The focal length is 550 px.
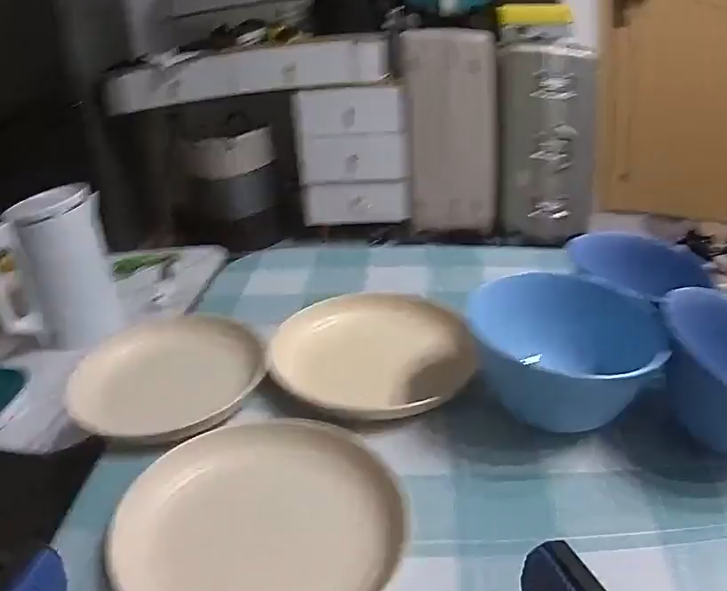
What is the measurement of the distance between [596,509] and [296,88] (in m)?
1.615

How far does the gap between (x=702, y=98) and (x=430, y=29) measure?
136.6cm

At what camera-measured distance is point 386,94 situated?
5.520ft

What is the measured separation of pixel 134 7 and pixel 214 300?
6.304ft

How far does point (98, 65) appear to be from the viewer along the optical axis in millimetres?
1727

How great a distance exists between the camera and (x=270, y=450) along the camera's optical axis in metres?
0.375

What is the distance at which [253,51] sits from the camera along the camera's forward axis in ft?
5.300

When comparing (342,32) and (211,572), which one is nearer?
(211,572)

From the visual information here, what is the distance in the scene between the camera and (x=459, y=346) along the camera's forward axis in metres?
0.513

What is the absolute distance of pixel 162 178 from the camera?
2.033m

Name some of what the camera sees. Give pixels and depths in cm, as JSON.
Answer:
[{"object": "white kettle", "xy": [64, 267], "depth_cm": 68.2}, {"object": "low side table", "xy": [43, 411], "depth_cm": 58.9}, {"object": "back bowl", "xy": [637, 266], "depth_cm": 57.1}, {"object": "far-middle plate", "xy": [371, 355], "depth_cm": 50.9}]

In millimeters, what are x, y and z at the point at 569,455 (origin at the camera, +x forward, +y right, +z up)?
(385, 160, -116)

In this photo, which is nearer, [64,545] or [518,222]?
[64,545]

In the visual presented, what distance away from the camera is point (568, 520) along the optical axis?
329mm

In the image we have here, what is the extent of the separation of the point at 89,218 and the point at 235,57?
113.0 cm

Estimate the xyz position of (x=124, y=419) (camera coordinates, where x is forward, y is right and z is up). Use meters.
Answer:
(0.431, -0.206, -0.104)

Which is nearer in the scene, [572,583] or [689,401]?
[572,583]

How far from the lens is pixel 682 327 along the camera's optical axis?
1.384 feet
